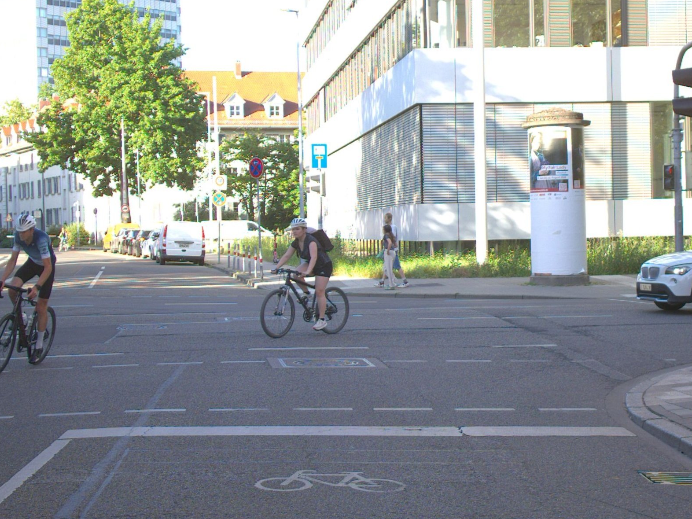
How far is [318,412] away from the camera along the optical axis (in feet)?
41.5

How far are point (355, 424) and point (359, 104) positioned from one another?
2378 inches

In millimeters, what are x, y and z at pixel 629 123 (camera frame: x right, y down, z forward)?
(8960, -4252, 47540)

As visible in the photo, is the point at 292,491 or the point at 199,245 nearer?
the point at 292,491

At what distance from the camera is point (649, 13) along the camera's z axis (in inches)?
1874

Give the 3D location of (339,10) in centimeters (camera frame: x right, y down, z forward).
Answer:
(-34, -1296, 7905)

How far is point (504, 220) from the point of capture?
4709 centimetres

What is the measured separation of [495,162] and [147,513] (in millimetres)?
35465

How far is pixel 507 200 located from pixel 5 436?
3664 centimetres

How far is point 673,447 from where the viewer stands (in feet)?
36.0

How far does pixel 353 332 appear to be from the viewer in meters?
21.3

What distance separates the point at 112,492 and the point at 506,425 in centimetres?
411

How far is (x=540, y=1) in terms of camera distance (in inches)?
2050

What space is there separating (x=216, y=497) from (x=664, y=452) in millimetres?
3634

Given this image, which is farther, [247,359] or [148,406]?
[247,359]

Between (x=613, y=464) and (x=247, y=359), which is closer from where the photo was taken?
(x=613, y=464)

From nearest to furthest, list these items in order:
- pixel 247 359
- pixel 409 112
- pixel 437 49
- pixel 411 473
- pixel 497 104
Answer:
pixel 411 473 < pixel 247 359 < pixel 497 104 < pixel 437 49 < pixel 409 112

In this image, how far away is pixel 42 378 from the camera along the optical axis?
15764 mm

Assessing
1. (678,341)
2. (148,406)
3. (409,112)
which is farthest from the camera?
(409,112)

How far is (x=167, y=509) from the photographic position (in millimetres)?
8335

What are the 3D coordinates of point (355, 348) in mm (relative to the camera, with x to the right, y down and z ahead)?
(115, 1098, 18623)

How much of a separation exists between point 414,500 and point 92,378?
7.61 meters

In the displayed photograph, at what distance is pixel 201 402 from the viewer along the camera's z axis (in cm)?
1328
